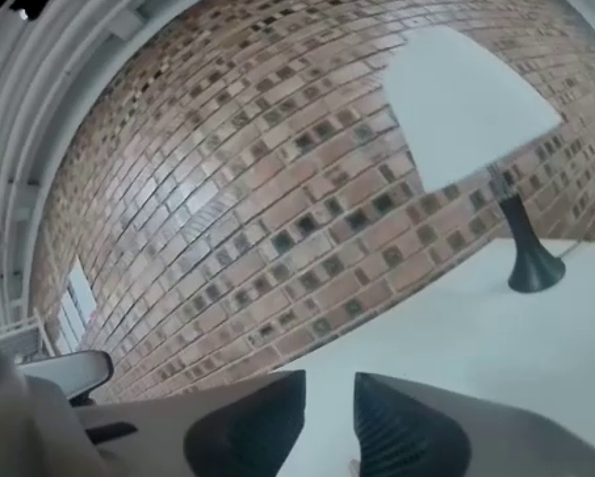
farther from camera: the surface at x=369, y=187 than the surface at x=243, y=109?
nope

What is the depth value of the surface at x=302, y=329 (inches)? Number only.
18.9

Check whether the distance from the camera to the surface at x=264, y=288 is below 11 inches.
nope

